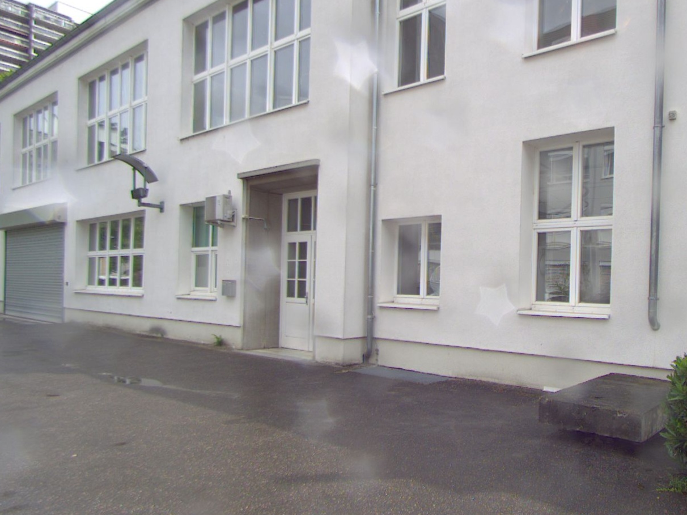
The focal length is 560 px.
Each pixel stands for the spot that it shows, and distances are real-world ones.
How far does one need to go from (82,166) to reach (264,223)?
9024 mm

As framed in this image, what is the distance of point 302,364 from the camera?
380 inches

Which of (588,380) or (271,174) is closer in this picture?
(588,380)

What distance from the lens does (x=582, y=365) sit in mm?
7054

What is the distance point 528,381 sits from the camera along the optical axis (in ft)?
25.0

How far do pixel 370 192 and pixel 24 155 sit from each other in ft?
61.0

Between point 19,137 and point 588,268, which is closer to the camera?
point 588,268

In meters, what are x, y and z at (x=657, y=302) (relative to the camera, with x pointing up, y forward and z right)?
(-0.52, 6.36, 3.84)

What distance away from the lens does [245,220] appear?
12.1m

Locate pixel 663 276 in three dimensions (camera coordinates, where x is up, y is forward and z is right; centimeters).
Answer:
(-21, 631, 388)

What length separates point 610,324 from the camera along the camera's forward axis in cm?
678

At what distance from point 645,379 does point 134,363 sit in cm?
807

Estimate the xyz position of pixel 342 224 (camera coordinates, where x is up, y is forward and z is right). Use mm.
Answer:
(545, 9796, 1)

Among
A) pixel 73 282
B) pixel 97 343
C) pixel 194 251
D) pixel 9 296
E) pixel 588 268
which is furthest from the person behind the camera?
pixel 9 296

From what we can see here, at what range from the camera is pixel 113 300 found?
16.6 meters

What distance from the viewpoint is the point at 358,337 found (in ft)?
33.0

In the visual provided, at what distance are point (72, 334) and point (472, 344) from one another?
10118 mm

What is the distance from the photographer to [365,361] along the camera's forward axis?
32.2 ft

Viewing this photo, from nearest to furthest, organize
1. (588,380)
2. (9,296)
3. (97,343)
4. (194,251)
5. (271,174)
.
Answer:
1. (588,380)
2. (271,174)
3. (97,343)
4. (194,251)
5. (9,296)

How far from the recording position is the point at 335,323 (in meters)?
9.78

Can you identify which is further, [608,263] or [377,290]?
[377,290]

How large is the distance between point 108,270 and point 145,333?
4.30 meters

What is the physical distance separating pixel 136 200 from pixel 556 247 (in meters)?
10.1
